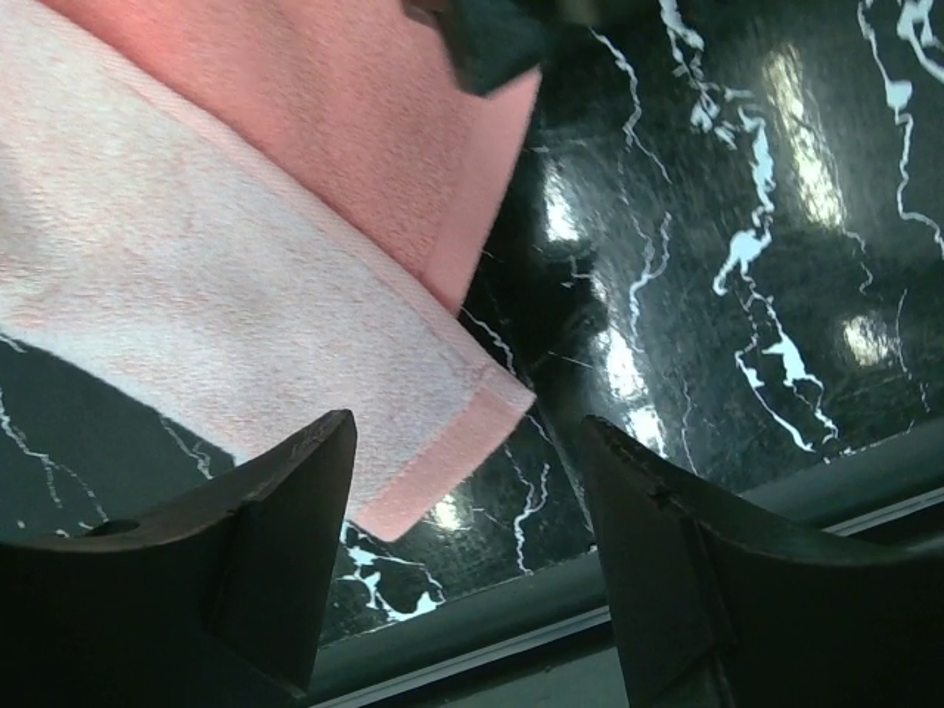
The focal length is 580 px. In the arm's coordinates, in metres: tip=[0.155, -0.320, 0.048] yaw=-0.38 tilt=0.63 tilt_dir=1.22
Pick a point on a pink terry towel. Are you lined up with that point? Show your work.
Pink terry towel: at (168, 261)
Where the gripper would land, going straight down: (469, 405)
Gap right in the picture ≈ -0.089 m
Gap up in the picture ≈ 0.041 m
Picture right, in the arm's axes = (cos(yaw), sin(yaw)) = (cos(-0.38), sin(-0.38)) = (0.929, -0.371)
Picture up, in the arm's axes = (-sin(yaw), cos(yaw)) = (0.371, 0.929)
Move = gap right * picture right + gap up * picture up = -0.089 * (0.929, -0.371) + 0.041 * (0.371, 0.929) = (-0.067, 0.071) m
New position = tip + move = (0.155, -0.320) + (-0.067, 0.071) = (0.088, -0.249) m
Distance to move = sqrt((-0.067)^2 + 0.071^2) = 0.098 m
Lined up (within 0.02 m)? 0.098 >= 0.02, so no
